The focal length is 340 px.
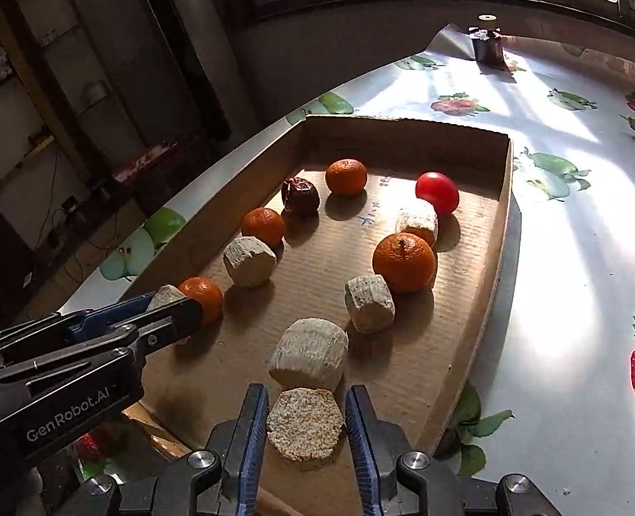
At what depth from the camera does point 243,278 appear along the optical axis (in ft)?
0.708

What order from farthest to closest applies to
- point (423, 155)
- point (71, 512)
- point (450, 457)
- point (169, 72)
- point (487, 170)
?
point (169, 72) > point (423, 155) > point (487, 170) > point (450, 457) > point (71, 512)

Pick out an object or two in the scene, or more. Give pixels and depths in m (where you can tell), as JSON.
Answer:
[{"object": "glossy fruit-print cloth", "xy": [588, 283], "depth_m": 0.169}, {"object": "shallow cardboard tray", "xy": [477, 322]}, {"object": "red tomato", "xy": [437, 192], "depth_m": 0.219}, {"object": "orange", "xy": [204, 298]}, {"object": "dark red date", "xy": [301, 194], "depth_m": 0.253}, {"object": "small dark jar", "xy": [488, 45], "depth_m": 0.471}]

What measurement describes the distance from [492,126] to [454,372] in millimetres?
299

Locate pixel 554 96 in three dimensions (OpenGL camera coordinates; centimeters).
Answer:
(33.9, 24.6, -36.9)

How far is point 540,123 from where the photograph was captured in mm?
315

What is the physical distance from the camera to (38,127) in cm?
128.4

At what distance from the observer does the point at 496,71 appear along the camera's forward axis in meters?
0.469

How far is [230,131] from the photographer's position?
1.805 m

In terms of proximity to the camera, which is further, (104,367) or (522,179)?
(522,179)

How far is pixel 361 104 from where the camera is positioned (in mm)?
416

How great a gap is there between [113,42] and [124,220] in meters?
1.003

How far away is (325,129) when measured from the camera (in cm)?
32.9

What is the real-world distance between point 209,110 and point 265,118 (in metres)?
0.430

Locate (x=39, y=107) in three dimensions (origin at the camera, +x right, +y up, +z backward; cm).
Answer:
(-142.1, 86.3, -123.1)

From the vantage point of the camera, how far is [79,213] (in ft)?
4.649

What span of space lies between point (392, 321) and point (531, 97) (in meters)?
0.418

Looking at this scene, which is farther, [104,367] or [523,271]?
[523,271]
